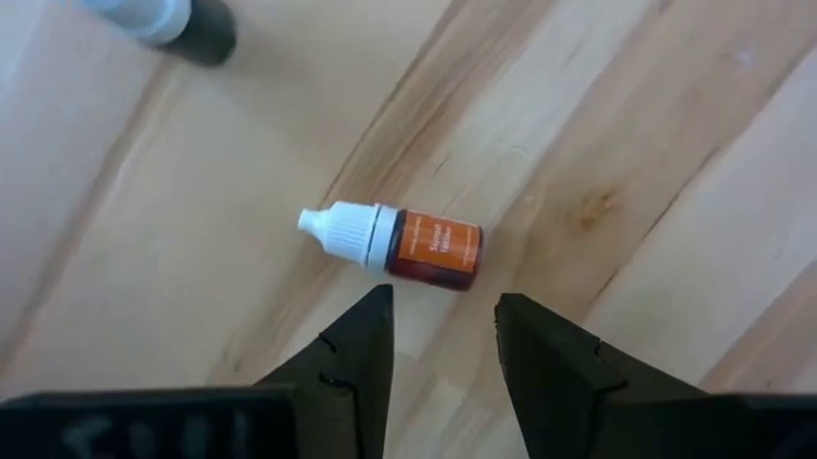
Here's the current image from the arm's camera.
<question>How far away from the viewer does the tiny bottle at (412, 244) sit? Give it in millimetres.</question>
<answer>104 mm.</answer>
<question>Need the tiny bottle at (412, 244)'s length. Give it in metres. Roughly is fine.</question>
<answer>0.05 m.</answer>
